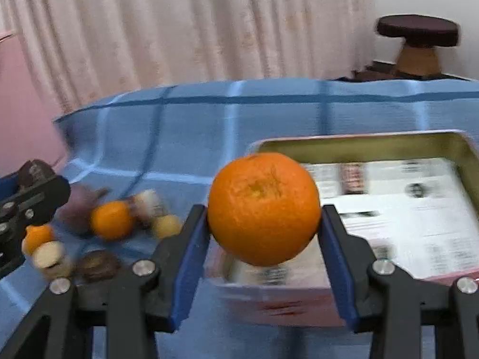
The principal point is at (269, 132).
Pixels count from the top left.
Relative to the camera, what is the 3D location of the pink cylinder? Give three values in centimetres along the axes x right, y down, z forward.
(-34.0, -0.1, 30.9)

